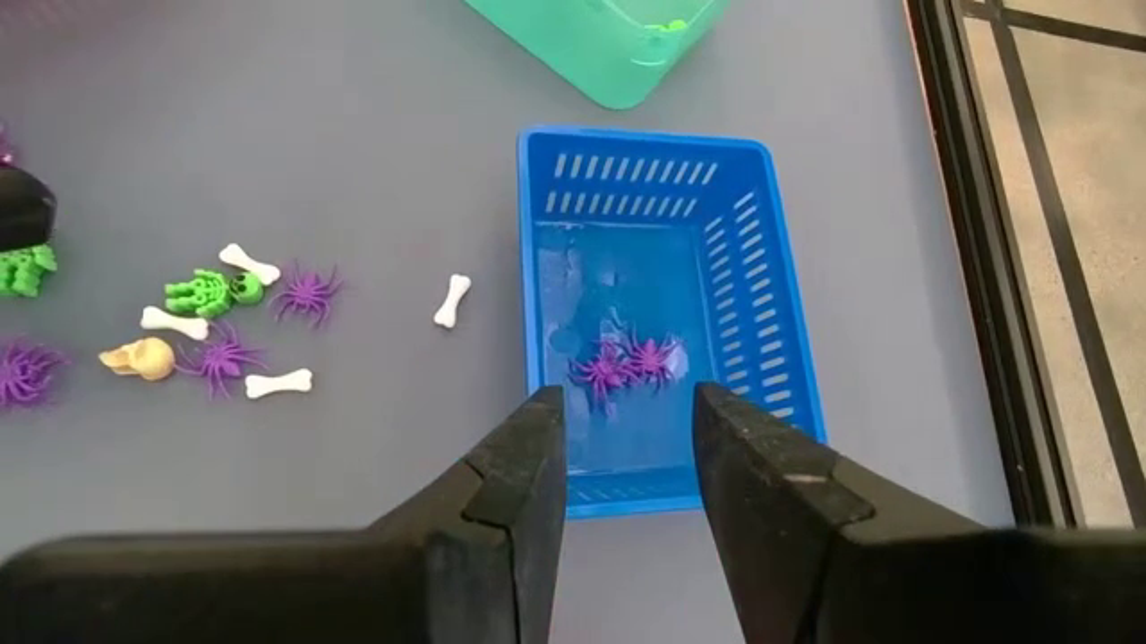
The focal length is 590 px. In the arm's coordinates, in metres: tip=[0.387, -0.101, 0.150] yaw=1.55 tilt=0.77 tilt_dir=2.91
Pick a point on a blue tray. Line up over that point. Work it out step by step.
Blue tray: at (654, 322)
Spot straight below the gripper: (523, 494)
Gap right in the image ≈ 0.060 m
Gap up in the image ≈ 0.080 m
Image right, in the arm's axes = (cos(yaw), sin(yaw)) = (cos(1.55), sin(1.55)) = (0.021, 1.000)
Image up, in the arm's axes = (-sin(yaw), cos(yaw)) = (-1.000, 0.021)
Move = gap right × image right + gap up × image up = 0.060 × (0.021, 1.000) + 0.080 × (-1.000, 0.021) = (-0.079, 0.062) m
New position = tip + move = (0.387, -0.101) + (-0.079, 0.062) = (0.308, -0.039) m
Length of the move = √((-0.079)² + 0.062²) = 0.100 m
Already lined up (within 0.02 m)? 0.100 ≥ 0.02, so no
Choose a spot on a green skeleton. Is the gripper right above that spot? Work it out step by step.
Green skeleton: at (212, 287)
Spot straight below the gripper: (523, 494)
Gap right in the image ≈ -0.133 m
Gap up in the image ≈ 0.076 m
Image right, in the arm's axes = (cos(yaw), sin(yaw)) = (cos(1.55), sin(1.55)) = (0.021, 1.000)
Image up, in the arm's axes = (-sin(yaw), cos(yaw)) = (-1.000, 0.021)
Move = gap right × image right + gap up × image up = -0.133 × (0.021, 1.000) + 0.076 × (-1.000, 0.021) = (-0.079, -0.131) m
New position = tip + move = (0.387, -0.101) + (-0.079, -0.131) = (0.308, -0.232) m
Length of the move = √((-0.079)² + (-0.131)²) = 0.153 m
Lined up (within 0.02 m)? 0.153 ≥ 0.02, so no
